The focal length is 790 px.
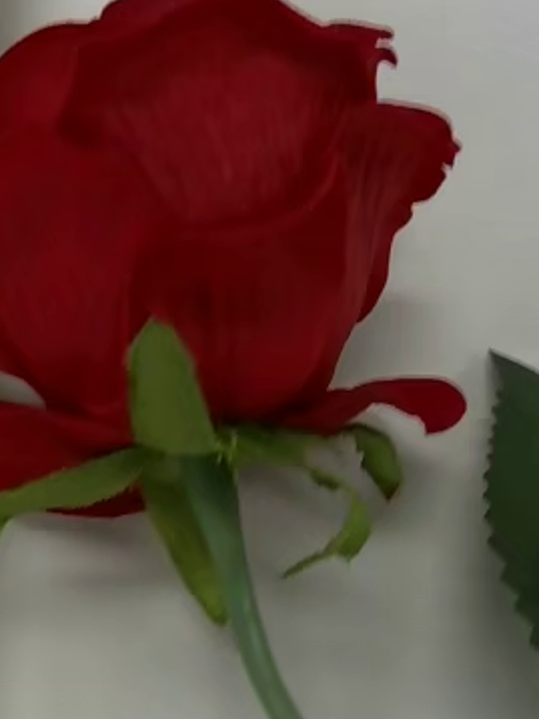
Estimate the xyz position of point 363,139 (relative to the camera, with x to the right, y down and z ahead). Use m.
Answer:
(0.013, -0.030, 0.114)

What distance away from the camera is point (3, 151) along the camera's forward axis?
108mm

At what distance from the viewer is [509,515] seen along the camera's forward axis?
0.511 ft

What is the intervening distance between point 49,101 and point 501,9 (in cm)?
12.1

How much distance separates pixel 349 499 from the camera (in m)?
0.159

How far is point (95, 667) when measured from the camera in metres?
0.153

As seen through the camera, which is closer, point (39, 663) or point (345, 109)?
point (345, 109)

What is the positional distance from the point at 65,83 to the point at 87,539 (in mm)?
89

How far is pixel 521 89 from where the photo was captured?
0.608 feet

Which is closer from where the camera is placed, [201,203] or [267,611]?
[201,203]

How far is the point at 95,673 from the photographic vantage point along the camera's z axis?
6.01 inches

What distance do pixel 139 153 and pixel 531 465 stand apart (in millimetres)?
99

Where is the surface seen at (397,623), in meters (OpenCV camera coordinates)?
(0.027, 0.056, 0.162)

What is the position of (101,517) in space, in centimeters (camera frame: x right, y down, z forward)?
(-3.3, 3.1, 15.1)

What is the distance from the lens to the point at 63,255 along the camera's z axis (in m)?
0.105

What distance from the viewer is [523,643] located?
16.5cm

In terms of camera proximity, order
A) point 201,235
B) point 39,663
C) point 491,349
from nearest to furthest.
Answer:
point 201,235
point 39,663
point 491,349

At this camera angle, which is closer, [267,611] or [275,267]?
[275,267]

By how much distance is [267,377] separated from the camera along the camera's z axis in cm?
11.1

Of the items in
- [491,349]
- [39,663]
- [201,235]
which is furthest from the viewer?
[491,349]

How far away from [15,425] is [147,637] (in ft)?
0.195

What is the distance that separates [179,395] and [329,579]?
0.075 m
